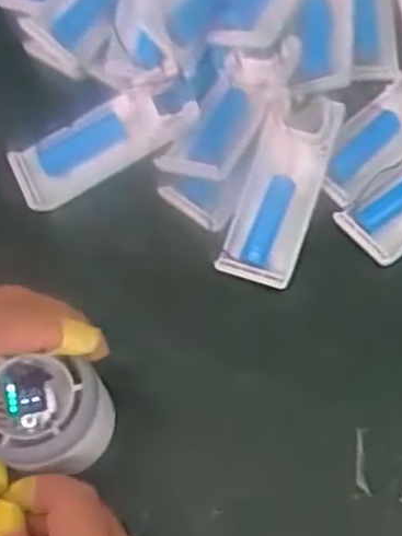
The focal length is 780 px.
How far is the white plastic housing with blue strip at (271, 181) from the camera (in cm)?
41.4
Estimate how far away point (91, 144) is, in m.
0.423
